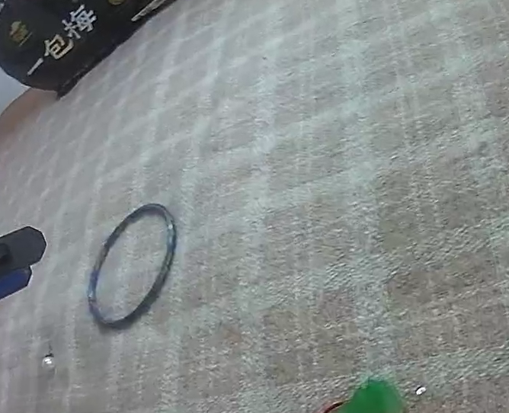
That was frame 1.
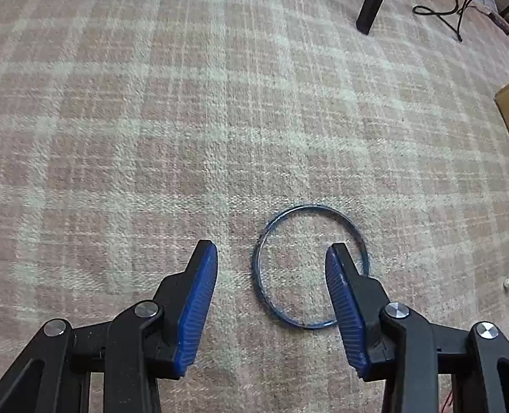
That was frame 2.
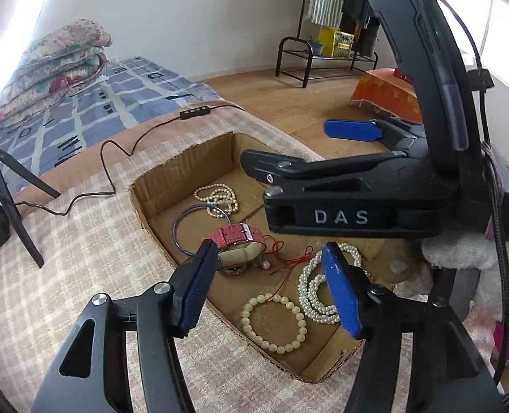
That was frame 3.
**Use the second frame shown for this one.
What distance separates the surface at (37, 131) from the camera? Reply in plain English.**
The surface at (37, 131) lies at roughly 6 inches from the camera.

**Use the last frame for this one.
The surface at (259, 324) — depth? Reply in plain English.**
The scene depth at the surface at (259, 324) is 7 inches.

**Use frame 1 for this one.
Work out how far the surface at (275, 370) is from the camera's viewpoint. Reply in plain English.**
The picture puts the surface at (275, 370) at a depth of 6 inches.

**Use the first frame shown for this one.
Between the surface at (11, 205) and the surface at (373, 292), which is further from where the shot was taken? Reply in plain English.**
From the camera's viewpoint, the farther of the surface at (373, 292) and the surface at (11, 205) is the surface at (11, 205).

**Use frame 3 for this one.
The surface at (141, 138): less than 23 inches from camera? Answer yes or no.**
yes

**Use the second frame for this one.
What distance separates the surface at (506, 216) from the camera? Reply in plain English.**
The scene depth at the surface at (506, 216) is 9 inches.

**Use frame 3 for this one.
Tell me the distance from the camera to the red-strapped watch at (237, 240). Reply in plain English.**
The red-strapped watch at (237, 240) has a depth from the camera of 7 inches.

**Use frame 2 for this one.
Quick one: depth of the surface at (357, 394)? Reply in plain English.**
The surface at (357, 394) appears at a camera distance of 6 inches.

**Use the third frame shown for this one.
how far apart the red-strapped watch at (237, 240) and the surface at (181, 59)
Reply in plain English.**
The surface at (181, 59) lies at a distance from the red-strapped watch at (237, 240) of about 64 inches.

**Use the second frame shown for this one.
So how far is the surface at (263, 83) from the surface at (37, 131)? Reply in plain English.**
The segment joining the surface at (263, 83) and the surface at (37, 131) has a length of 6 inches.

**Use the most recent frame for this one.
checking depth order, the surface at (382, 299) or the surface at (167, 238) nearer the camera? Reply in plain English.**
Between the surface at (382, 299) and the surface at (167, 238), the one that comes first in depth is the surface at (382, 299).

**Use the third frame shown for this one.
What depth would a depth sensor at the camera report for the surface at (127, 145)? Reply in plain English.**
Judging by eye, the surface at (127, 145) is 14 inches from the camera.

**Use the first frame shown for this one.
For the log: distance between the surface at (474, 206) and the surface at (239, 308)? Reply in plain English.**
The direct distance between the surface at (474, 206) and the surface at (239, 308) works out to 4 inches.

